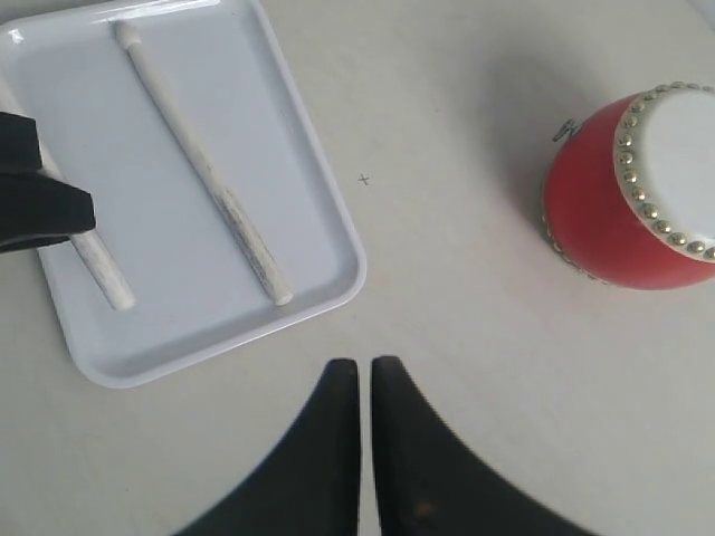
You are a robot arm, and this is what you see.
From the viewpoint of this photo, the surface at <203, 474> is 34 centimetres away.
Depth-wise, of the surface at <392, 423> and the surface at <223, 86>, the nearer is the surface at <392, 423>.
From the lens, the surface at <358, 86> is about 43 centimetres away.
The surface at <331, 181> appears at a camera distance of 40 centimetres.
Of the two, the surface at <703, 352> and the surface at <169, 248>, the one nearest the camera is the surface at <169, 248>.
